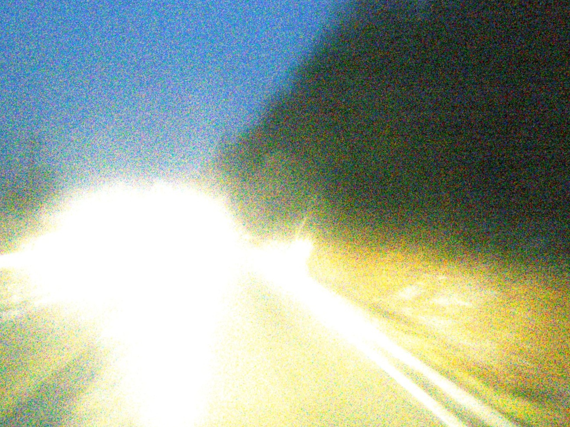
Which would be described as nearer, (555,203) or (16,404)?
(16,404)

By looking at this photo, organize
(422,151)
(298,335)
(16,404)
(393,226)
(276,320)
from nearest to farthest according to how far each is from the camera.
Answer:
(16,404) → (298,335) → (276,320) → (393,226) → (422,151)

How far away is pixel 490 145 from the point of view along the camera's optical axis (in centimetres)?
1980

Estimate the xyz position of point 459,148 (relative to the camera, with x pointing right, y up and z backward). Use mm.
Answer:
(5531, 1990, -23020)

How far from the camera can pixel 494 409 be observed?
5.94 metres

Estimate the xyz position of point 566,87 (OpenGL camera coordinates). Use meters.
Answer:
(6.82, 2.93, -17.71)

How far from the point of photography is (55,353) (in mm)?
8432

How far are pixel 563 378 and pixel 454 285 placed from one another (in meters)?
5.98

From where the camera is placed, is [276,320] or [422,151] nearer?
[276,320]

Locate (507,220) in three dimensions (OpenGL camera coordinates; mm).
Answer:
(4818, -157, -15700)

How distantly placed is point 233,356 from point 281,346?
1.21m

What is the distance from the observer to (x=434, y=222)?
19.5 meters

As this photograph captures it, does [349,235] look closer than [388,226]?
No

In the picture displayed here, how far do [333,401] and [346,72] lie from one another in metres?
22.1

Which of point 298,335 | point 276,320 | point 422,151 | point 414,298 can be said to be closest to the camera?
point 298,335

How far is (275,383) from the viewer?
7065 millimetres

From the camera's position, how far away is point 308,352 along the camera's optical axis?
8853mm

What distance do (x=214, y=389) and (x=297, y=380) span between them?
3.23 ft

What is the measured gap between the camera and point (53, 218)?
78.4 ft

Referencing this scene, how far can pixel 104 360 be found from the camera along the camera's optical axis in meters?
7.81

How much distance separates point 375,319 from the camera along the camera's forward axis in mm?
11262

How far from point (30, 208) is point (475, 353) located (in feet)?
125

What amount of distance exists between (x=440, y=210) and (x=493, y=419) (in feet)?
51.7
